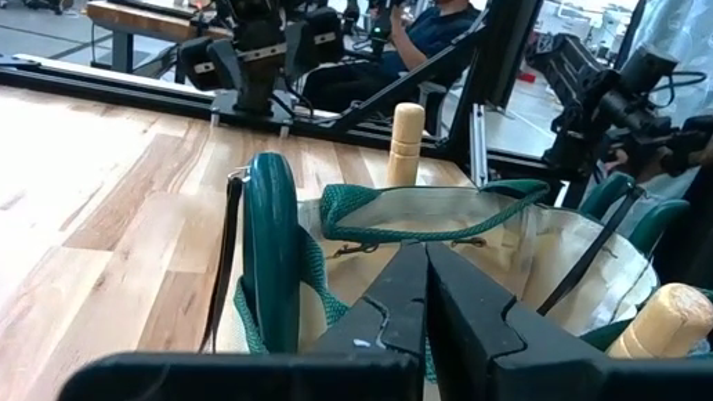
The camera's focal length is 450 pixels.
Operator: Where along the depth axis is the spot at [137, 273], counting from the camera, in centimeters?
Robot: 38.2
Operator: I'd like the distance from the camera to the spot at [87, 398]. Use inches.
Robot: 1.5
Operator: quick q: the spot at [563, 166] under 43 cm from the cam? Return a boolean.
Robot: false
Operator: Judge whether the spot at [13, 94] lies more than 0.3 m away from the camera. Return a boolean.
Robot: true
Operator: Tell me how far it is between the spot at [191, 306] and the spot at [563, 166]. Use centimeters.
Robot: 83.5
